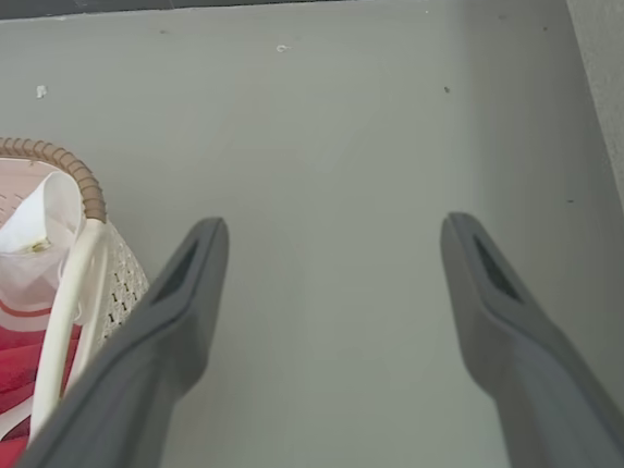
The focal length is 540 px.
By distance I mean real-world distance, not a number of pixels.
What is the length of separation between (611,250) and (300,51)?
0.325 m

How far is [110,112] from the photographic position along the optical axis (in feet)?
1.662

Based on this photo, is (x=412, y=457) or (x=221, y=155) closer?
(x=412, y=457)

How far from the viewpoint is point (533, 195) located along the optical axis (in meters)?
0.426

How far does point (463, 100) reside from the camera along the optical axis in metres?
0.474

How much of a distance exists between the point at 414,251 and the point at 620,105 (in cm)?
17.8

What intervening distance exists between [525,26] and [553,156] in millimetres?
151

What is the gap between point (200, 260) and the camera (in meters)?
0.091

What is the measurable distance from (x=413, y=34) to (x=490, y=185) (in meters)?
0.181

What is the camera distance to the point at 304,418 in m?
0.370

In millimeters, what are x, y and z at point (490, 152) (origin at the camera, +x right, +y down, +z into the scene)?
(150, -68, 448)

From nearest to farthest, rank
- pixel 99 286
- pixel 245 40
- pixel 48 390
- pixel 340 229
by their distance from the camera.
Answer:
pixel 48 390 < pixel 99 286 < pixel 340 229 < pixel 245 40

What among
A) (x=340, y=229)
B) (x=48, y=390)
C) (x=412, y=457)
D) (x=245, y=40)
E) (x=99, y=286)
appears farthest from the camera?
(x=245, y=40)

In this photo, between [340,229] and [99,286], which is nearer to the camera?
[99,286]

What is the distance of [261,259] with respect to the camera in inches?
16.70

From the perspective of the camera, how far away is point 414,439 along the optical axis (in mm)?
357

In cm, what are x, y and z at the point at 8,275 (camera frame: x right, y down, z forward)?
(-13.8, 1.9, 24.0)

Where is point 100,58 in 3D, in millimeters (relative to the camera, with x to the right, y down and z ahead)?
(-218, -182, 540)

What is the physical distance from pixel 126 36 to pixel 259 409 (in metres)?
0.405

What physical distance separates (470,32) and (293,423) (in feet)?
1.278

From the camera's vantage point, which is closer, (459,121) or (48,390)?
(48,390)

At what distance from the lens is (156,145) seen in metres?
0.483

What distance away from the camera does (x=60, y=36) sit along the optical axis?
56.1cm
